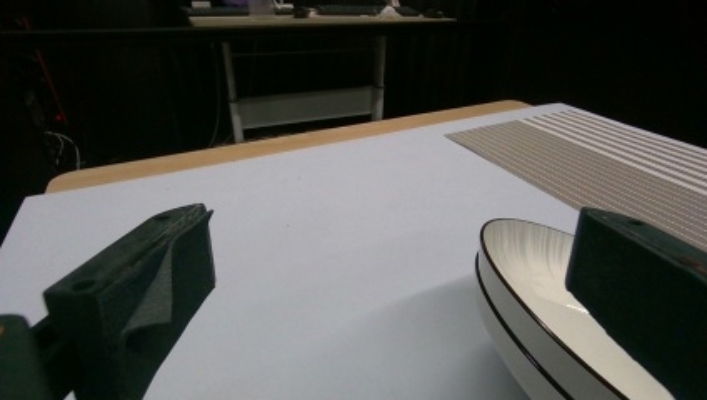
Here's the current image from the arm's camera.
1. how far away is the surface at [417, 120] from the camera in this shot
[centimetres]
Somewhere near 59.5 cm.
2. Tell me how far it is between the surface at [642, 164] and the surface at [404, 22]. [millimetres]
They're about 1013 mm apart.
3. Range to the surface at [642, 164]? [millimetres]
About 448 mm.
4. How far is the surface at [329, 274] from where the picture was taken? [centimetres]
Approximately 27.8 cm.
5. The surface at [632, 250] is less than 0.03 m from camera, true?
no
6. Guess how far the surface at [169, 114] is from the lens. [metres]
The depth is 1.447 m.
